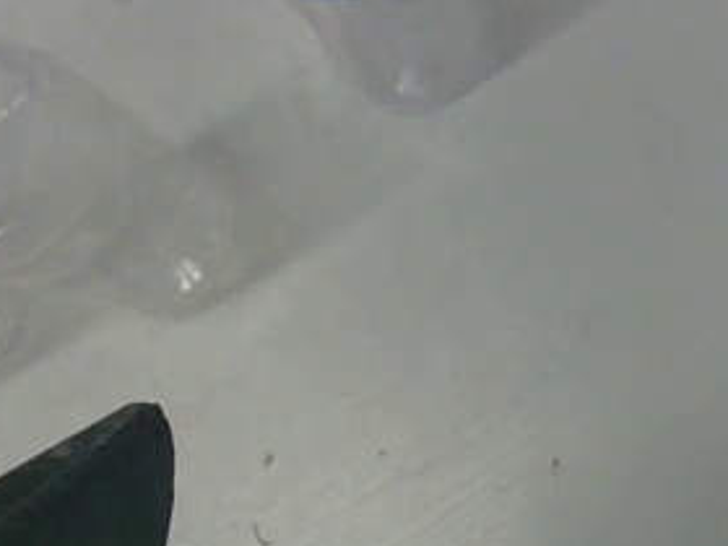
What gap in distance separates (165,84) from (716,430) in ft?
0.830

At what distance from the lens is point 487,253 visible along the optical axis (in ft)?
1.392

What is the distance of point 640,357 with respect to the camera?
40.6 cm

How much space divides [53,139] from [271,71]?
162 mm

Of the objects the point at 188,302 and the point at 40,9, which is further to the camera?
the point at 40,9

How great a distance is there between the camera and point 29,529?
0.344 ft

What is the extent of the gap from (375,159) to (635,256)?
0.106 metres

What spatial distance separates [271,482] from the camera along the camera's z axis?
42.5cm

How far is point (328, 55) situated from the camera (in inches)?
16.70

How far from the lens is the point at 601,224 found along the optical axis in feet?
1.369

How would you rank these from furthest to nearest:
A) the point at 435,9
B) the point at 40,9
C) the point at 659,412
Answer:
the point at 40,9 > the point at 659,412 > the point at 435,9

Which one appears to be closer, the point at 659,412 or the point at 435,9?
the point at 435,9

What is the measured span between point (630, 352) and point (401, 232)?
9.7 cm

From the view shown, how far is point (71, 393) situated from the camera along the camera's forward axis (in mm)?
447

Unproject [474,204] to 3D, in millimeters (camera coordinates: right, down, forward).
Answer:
(43, -26, 428)

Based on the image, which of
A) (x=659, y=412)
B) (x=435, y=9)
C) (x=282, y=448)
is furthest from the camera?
(x=282, y=448)

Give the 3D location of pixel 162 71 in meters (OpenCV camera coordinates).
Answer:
(-0.079, -0.081, 0.464)

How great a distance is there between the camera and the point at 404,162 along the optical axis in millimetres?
437

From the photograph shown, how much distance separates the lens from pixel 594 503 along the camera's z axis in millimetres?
400

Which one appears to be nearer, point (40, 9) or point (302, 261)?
point (302, 261)

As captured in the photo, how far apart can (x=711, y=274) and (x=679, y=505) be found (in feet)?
0.279

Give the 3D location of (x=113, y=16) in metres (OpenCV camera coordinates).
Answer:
(-0.100, -0.104, 0.473)
